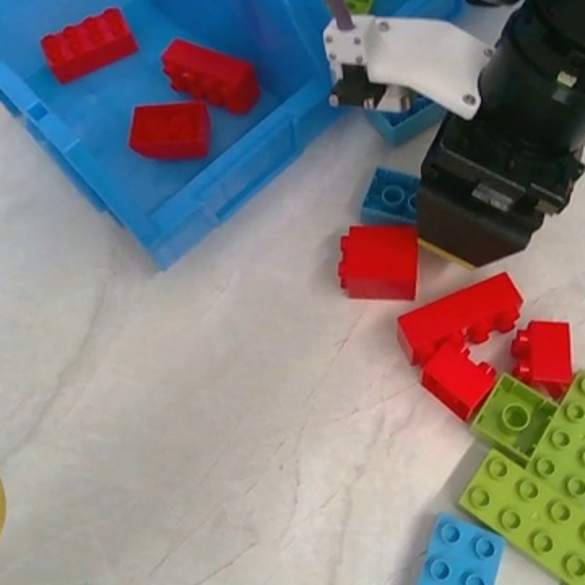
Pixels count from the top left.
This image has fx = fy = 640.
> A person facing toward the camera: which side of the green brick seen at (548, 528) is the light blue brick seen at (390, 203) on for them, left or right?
right
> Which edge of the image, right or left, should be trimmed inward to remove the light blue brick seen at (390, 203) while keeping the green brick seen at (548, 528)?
left
